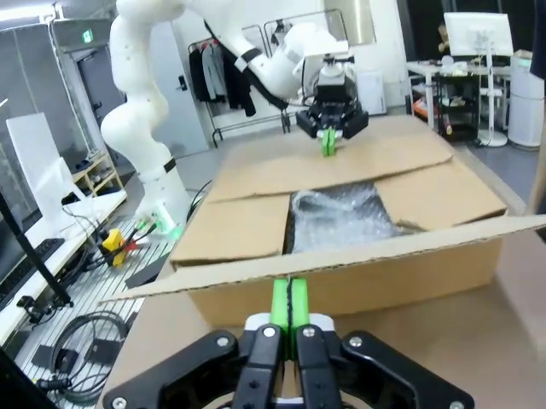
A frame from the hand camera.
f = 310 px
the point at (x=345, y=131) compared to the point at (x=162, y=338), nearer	the point at (x=162, y=338)
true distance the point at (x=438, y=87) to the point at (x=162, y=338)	284.3cm
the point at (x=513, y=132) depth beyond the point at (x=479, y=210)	194.5cm
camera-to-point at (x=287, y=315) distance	13.3cm
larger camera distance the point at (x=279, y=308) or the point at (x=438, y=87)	the point at (x=438, y=87)
